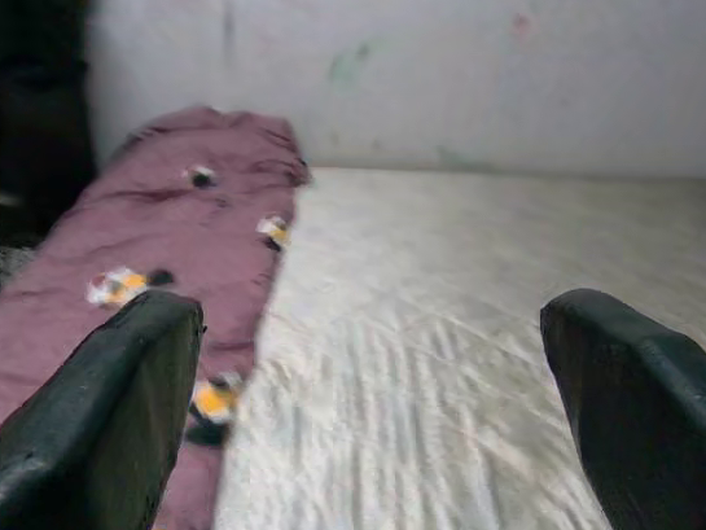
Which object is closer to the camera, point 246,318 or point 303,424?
point 303,424

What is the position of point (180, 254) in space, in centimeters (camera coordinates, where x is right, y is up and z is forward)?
(-30.1, 1.8, 91.8)

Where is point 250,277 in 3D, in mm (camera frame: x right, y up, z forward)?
(-168, -22, 866)

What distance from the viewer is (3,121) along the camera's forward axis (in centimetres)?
101.9

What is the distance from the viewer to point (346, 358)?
2.391 feet

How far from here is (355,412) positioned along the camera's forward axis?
0.639m

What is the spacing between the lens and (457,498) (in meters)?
0.540

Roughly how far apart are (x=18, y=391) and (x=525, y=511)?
1.919 feet

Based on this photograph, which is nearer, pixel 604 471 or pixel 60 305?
pixel 604 471

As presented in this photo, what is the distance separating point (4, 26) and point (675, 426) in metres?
1.194

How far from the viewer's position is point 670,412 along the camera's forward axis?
0.220 ft

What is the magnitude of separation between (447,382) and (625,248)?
0.603 m

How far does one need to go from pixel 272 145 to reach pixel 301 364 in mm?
720

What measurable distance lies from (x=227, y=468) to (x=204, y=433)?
0.150 feet

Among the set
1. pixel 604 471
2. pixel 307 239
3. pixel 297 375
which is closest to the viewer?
pixel 604 471

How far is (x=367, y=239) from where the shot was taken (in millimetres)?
1053

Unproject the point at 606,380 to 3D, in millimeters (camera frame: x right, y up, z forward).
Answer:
(39, -18, 82)

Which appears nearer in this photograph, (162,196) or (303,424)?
(303,424)

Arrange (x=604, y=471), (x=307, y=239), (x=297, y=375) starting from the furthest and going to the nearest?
(x=307, y=239) > (x=297, y=375) > (x=604, y=471)

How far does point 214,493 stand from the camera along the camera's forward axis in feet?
1.705

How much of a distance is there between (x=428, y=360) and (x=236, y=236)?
0.449m

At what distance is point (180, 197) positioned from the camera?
109.5cm

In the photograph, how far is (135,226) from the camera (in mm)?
1000
